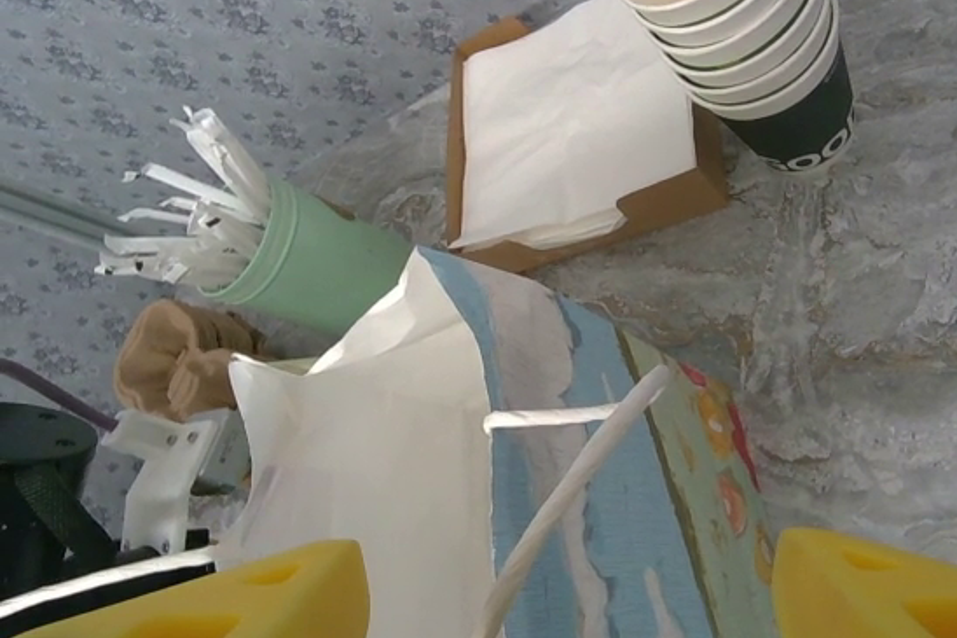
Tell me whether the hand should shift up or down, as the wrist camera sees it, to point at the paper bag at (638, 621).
down
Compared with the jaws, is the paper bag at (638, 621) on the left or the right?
right
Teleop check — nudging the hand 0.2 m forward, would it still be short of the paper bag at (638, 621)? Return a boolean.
false
